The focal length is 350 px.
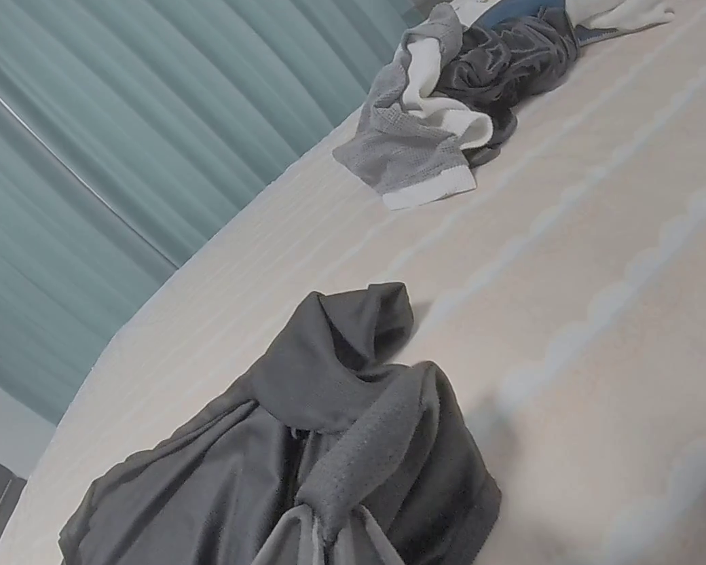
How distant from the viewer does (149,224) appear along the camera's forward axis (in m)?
1.506

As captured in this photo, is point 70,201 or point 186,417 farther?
point 70,201

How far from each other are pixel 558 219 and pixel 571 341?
0.311 feet

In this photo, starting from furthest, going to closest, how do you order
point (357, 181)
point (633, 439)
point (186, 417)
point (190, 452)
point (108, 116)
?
point (108, 116) > point (357, 181) > point (186, 417) > point (190, 452) > point (633, 439)

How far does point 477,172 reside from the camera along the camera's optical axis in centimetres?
31.9

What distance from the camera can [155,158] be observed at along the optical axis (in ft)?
4.565

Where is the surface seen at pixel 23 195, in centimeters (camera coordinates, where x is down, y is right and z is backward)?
(-47.7, -157.8, -126.9)

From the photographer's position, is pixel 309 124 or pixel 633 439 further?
pixel 309 124

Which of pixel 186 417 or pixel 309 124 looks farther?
pixel 309 124

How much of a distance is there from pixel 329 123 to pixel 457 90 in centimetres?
129.0

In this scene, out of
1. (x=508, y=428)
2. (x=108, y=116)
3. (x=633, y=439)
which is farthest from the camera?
(x=108, y=116)

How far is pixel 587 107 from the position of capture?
0.920ft

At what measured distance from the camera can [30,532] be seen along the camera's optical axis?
1.314 feet

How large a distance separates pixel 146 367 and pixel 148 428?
0.797 feet

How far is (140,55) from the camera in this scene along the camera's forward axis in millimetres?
1189

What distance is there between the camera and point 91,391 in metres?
0.815

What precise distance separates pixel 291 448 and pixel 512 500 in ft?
0.410

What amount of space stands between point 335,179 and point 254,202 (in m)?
0.621

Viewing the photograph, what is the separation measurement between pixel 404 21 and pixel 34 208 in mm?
1931

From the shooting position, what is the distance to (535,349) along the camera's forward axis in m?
0.159

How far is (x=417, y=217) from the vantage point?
1.077 ft

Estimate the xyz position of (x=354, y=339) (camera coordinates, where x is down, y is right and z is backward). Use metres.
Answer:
(0.033, 0.001, -0.202)

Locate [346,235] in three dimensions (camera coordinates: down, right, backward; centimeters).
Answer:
(-5.2, -0.7, -39.5)
